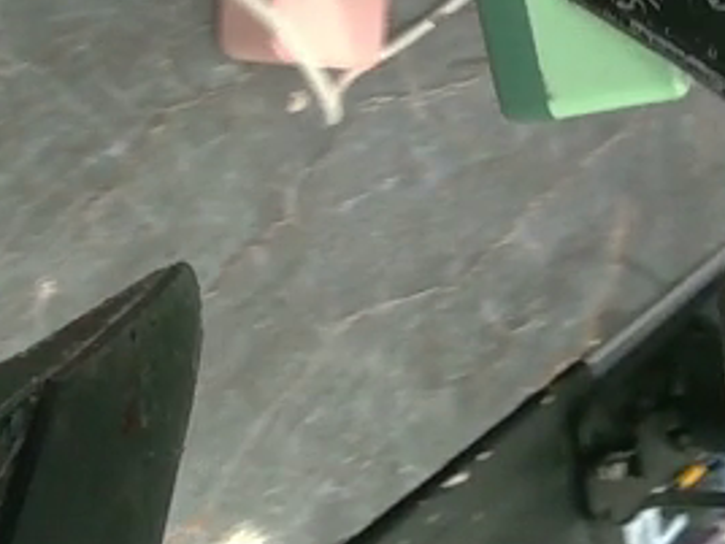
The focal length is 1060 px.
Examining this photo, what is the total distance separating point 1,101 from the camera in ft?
0.862

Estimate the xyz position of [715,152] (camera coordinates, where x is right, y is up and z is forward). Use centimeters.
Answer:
(18.9, 6.3, 54.9)

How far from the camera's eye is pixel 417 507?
39.7 centimetres

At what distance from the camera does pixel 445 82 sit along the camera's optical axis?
0.381 m

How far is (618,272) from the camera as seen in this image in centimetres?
48.6

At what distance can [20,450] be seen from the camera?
0.095 meters

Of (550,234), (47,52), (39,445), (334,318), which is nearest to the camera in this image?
(39,445)

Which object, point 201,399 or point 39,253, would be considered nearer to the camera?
point 39,253

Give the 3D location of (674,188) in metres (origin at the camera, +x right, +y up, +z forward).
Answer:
(0.157, 0.042, 0.518)

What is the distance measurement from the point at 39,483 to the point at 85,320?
0.103 feet

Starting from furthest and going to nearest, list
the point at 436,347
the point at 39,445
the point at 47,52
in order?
the point at 436,347 → the point at 47,52 → the point at 39,445

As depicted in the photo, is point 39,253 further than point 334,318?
No

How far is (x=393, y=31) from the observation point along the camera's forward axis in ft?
1.177

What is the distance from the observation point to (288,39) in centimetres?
29.0

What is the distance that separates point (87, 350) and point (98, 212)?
0.580 feet

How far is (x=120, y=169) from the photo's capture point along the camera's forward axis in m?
0.289

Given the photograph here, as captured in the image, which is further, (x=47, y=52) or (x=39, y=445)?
(x=47, y=52)

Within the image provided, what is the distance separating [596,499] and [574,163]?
0.493 ft

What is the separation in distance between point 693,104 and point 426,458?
0.246m

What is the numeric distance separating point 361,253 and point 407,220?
0.083ft

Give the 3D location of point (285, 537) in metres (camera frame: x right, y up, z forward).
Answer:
(-0.023, -0.083, 0.351)

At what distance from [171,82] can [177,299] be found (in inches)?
6.65

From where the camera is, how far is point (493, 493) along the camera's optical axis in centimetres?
42.9
